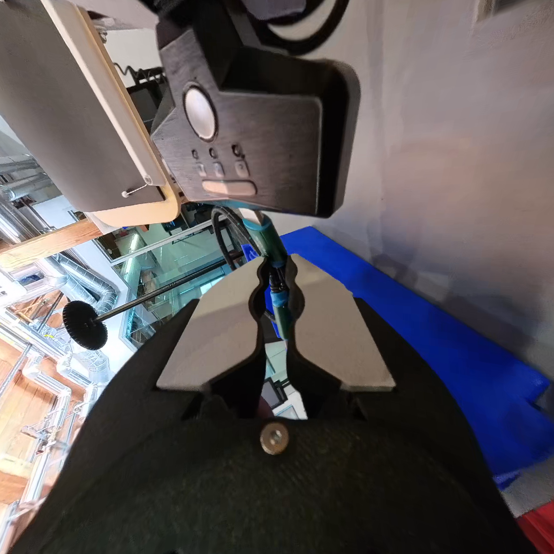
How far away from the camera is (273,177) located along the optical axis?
80 millimetres

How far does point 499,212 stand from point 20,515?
374.6cm

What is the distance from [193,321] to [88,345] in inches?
83.91

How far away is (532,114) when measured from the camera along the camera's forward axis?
96 mm

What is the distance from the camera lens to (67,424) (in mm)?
2654

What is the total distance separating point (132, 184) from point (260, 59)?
0.403m

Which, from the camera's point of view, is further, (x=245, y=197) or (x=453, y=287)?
(x=453, y=287)

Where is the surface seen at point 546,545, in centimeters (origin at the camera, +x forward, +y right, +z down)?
(79.8, 92.6, 92.1)

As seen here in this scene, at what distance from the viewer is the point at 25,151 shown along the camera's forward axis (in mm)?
3284

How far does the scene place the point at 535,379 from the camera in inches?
5.29

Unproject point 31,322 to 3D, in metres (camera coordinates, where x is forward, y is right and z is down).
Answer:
(2.921, -3.087, 0.571)

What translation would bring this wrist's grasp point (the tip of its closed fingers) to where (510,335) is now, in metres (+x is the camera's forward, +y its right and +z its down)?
(0.002, 0.145, 0.047)

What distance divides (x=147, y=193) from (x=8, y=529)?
133.45 inches

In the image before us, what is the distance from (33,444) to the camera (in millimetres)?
2480

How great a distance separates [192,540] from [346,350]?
0.175 ft

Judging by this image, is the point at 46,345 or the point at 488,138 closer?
the point at 488,138

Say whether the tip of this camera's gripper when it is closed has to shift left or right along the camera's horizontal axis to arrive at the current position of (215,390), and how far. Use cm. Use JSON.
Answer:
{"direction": "left", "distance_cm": 1.7}

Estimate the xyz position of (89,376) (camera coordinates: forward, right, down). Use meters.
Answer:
(2.925, -2.358, 1.255)

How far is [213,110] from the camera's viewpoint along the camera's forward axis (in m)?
0.077

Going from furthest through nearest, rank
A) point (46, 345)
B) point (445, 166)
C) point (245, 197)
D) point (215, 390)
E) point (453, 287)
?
point (46, 345) → point (453, 287) → point (445, 166) → point (245, 197) → point (215, 390)

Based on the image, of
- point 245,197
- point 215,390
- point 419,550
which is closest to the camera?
point 419,550

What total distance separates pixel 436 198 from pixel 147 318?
4.989 metres

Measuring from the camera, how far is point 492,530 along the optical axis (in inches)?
1.57

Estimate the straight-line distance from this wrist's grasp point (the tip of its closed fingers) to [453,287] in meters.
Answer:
0.130

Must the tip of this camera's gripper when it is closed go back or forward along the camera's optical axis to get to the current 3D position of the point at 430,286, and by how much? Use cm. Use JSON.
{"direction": "forward", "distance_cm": 4.2}

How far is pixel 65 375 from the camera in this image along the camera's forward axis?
2.609 metres

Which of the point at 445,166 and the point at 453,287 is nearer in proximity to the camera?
the point at 445,166
